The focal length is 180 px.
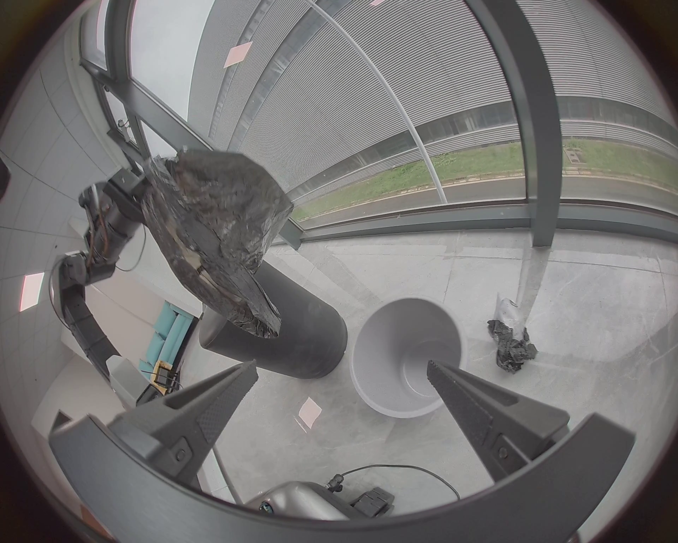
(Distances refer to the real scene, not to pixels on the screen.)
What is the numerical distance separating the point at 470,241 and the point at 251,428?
127.5cm

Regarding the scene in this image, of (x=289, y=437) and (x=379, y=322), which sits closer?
(x=379, y=322)

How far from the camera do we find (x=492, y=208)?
45.8 cm

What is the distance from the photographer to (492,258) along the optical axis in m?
0.45

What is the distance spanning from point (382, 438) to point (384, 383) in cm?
21.1

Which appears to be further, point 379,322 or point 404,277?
point 404,277

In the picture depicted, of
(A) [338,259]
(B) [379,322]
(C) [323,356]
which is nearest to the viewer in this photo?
(B) [379,322]

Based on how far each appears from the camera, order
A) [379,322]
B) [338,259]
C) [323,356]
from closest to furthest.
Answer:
[379,322], [323,356], [338,259]

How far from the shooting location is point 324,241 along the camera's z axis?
1.20 metres

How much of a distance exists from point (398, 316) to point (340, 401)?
386mm

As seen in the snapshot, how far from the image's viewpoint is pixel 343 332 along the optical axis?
2.049ft

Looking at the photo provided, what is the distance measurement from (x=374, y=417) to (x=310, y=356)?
26.4cm

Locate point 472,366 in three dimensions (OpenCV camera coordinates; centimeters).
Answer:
(33.6, 23.4, 35.8)

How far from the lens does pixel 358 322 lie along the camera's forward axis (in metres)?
0.67

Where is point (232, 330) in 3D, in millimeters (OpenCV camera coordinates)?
(-247, 136, 383)

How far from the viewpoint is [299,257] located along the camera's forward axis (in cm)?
133.1

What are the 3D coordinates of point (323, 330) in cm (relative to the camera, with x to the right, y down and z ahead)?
(-4.4, 17.7, 54.2)

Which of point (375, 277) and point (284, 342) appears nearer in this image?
point (284, 342)

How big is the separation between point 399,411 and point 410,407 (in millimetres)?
49

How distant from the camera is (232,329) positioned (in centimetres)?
38.3

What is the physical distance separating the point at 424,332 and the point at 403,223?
471mm

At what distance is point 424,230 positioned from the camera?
26.41 inches

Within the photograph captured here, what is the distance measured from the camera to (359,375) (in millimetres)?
320
